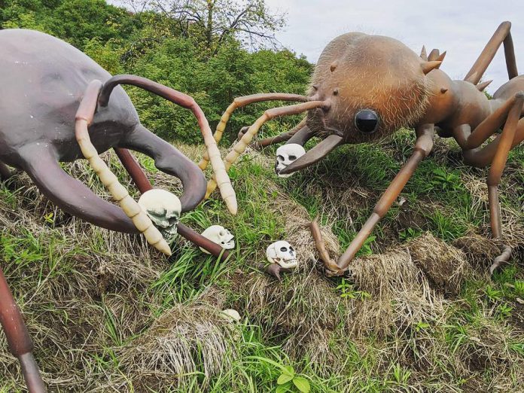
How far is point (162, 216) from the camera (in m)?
1.52
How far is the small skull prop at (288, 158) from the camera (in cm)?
298.8
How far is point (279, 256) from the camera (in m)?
2.45
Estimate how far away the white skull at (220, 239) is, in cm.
260.0
